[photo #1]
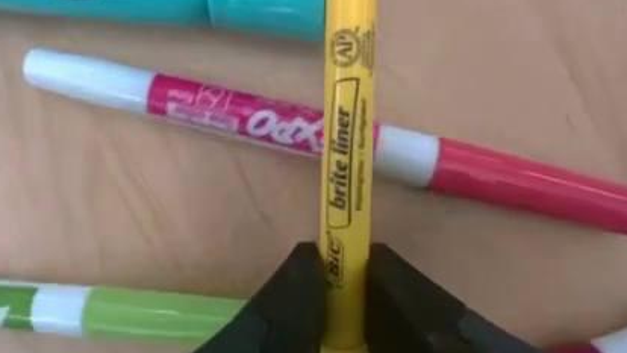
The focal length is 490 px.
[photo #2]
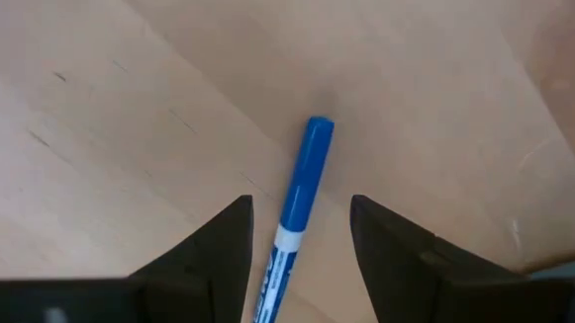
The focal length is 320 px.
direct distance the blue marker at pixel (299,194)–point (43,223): 10.1 cm
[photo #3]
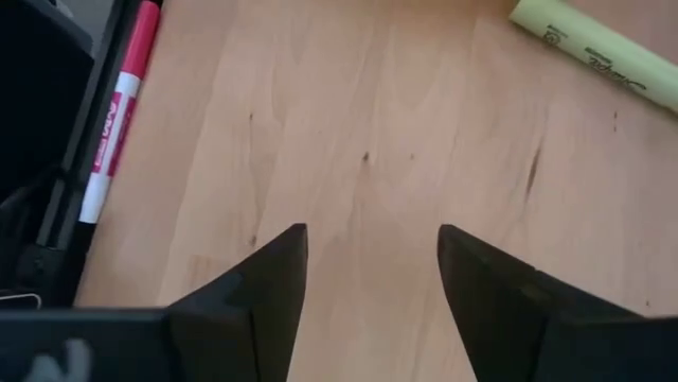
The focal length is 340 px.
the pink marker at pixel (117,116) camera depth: 19.9 cm
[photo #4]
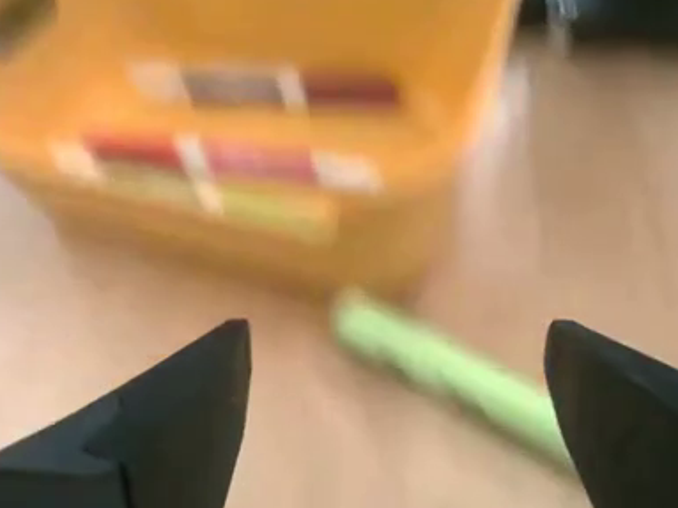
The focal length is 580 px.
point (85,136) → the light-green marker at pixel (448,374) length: 20.2 cm
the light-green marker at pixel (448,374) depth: 19.0 cm
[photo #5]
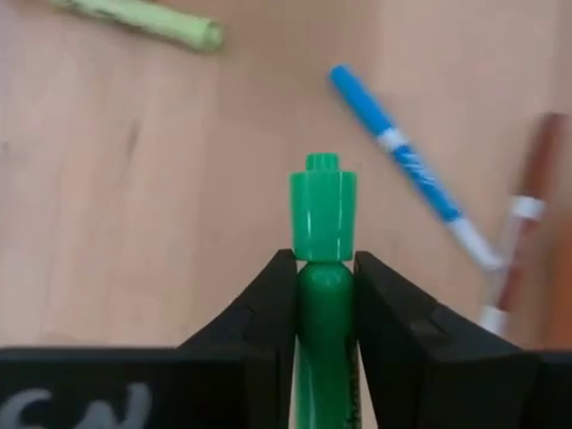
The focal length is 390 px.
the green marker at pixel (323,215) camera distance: 9.9 cm
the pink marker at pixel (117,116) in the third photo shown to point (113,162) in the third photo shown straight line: 2.6 cm
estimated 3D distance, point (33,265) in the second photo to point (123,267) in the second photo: 3.6 cm
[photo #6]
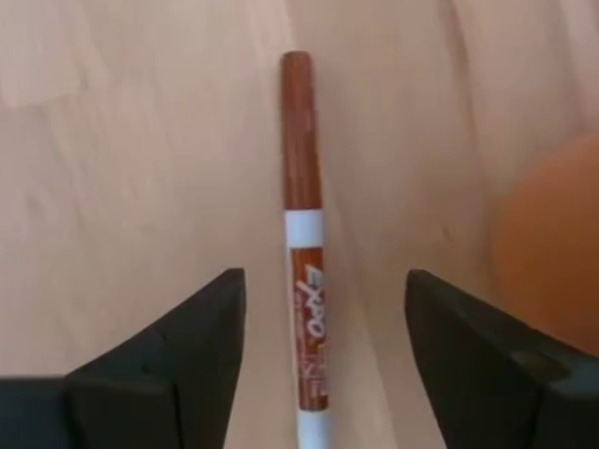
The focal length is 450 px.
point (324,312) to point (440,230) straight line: 4.6 cm
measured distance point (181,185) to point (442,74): 9.0 cm
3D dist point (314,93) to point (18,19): 9.7 cm
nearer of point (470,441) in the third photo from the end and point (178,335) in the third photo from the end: point (470,441) in the third photo from the end
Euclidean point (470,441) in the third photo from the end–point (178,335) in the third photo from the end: 11.4 cm
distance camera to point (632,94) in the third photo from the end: 28.9 cm
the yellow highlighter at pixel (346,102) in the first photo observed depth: 9.0 cm
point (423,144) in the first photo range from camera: 10.2 cm
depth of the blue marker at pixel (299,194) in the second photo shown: 12.2 cm
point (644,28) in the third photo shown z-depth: 18.7 cm
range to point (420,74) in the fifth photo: 22.2 cm
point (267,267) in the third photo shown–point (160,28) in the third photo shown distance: 20.3 cm
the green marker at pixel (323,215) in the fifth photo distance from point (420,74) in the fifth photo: 16.2 cm
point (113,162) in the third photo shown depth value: 19.9 cm
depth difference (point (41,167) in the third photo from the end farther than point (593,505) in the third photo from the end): 12.0 cm
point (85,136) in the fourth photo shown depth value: 27.3 cm
